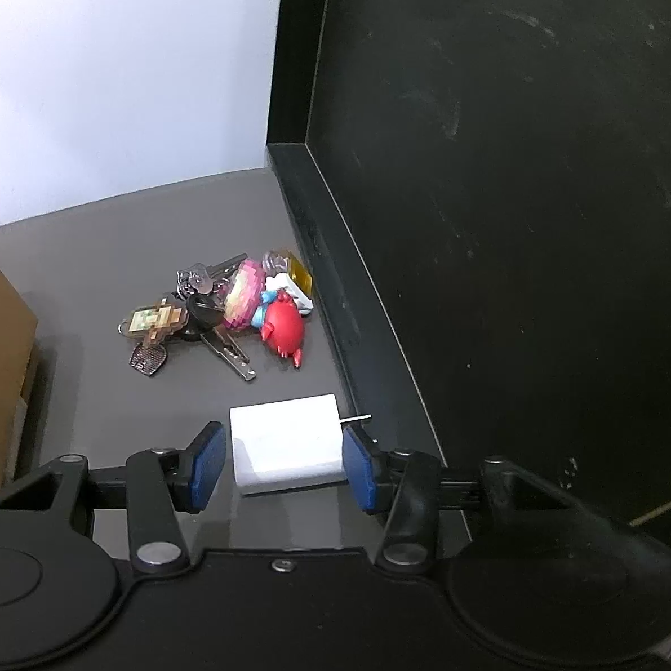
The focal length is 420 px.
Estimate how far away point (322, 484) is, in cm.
18.4
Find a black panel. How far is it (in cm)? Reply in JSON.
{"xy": [525, 185], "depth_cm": 11.6}
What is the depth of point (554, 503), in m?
0.067
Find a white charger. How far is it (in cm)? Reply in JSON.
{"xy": [286, 443], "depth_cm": 17.6}
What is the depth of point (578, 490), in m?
0.100
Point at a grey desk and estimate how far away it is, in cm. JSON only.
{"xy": [159, 230], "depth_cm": 29.8}
